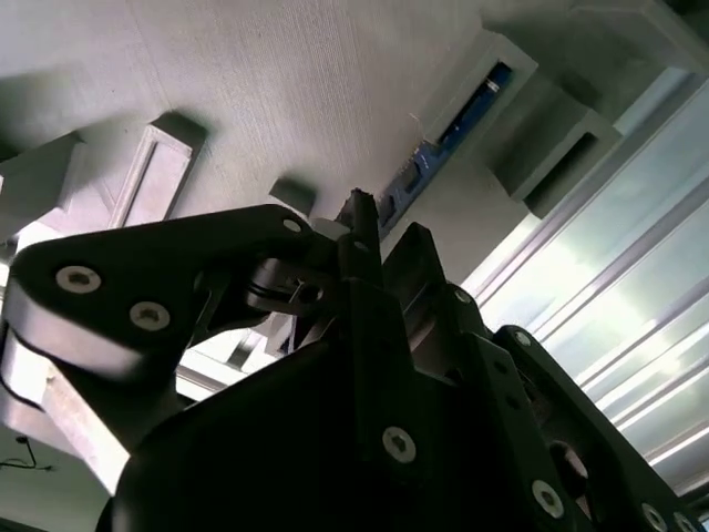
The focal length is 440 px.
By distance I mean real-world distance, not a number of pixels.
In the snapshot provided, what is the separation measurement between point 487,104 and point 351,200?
5.2 cm

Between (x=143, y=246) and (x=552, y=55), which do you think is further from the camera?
(x=552, y=55)

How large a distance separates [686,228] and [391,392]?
17.1cm

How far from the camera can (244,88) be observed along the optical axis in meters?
0.152

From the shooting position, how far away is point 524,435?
0.078 meters

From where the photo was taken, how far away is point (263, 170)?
0.550ft

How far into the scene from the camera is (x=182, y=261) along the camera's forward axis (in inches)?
3.40

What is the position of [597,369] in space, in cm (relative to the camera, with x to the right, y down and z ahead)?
(12.5, 5.5, 22.3)

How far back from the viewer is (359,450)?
0.063 metres

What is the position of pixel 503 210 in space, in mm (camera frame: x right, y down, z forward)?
(59, -21, 173)

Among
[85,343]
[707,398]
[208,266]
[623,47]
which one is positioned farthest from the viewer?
[707,398]

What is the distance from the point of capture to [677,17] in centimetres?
10.5

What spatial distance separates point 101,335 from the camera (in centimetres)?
6.6

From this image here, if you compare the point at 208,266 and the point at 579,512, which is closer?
the point at 579,512

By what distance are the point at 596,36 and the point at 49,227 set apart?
0.731 ft

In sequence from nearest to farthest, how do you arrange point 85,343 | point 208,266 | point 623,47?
point 85,343, point 208,266, point 623,47

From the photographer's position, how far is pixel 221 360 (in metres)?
0.232

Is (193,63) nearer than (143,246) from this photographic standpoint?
No

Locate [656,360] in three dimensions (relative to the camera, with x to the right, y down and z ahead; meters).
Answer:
(0.152, 0.049, 0.218)

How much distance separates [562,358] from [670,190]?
9.3cm

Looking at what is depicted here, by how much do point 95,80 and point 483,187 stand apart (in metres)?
0.146

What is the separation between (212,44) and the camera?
0.476 ft
